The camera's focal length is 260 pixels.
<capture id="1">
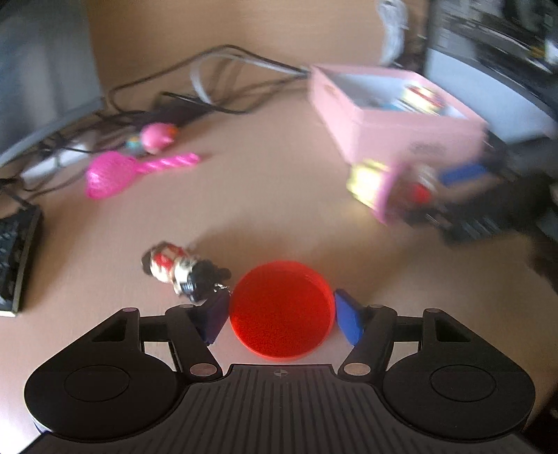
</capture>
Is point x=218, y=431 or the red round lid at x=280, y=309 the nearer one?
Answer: point x=218, y=431
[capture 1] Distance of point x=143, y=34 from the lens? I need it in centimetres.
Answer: 28
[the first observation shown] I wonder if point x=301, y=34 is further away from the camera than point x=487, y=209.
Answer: yes
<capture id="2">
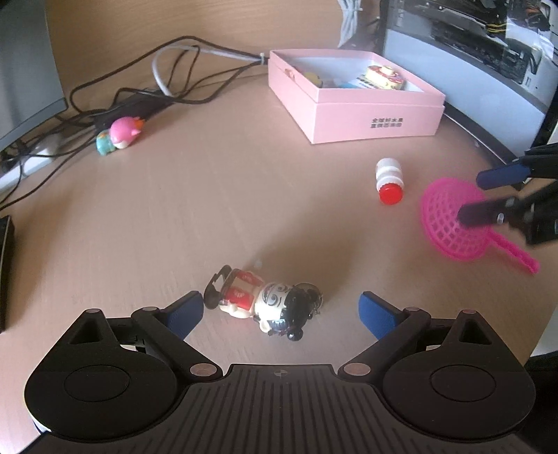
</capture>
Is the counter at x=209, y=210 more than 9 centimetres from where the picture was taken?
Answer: yes
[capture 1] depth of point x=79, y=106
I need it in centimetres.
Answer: 22
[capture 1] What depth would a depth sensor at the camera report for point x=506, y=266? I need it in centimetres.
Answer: 19
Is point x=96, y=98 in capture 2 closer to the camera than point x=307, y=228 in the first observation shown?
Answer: no
